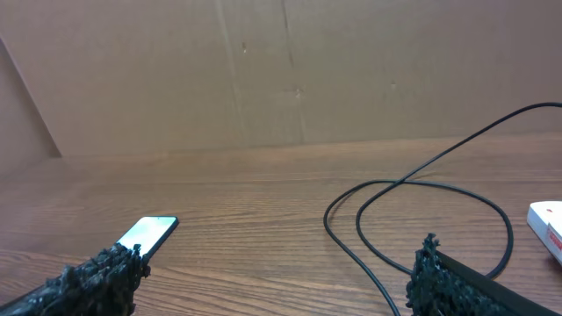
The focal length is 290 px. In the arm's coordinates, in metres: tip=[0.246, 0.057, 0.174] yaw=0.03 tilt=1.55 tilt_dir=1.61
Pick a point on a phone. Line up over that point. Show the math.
Phone: at (149, 233)
Going straight down, the gripper lands: below the image
Gap right in the image ≈ -0.236 m
Gap up in the image ≈ 0.268 m
Image right, in the arm's axes = (cos(yaw), sin(yaw)) = (cos(0.03), sin(0.03)) = (1.000, 0.030)
Image up, in the arm's axes = (-sin(yaw), cos(yaw)) = (-0.030, 1.000)
Move = gap right · image right + gap up · image up = -0.236 · (1.000, 0.030) + 0.268 · (-0.030, 1.000) = (-0.244, 0.261) m
Target = tip + move = (0.246, 0.057) + (-0.244, 0.261) = (0.002, 0.318) m
Distance to move = √((-0.244)² + 0.261²) = 0.357 m
Lined up before the move (within 0.02 m)? 0.357 ≥ 0.02, so no
